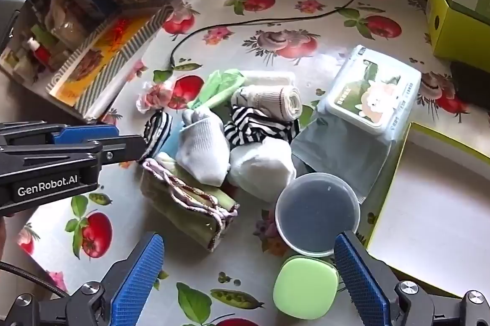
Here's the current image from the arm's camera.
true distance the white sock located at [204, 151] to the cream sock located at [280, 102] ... 9.6 cm
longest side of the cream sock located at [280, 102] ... 8.2 cm
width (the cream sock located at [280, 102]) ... 3.3 cm
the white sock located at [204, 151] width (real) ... 5.5 cm
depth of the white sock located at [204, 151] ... 25.6 cm
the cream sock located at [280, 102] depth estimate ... 26.9 cm
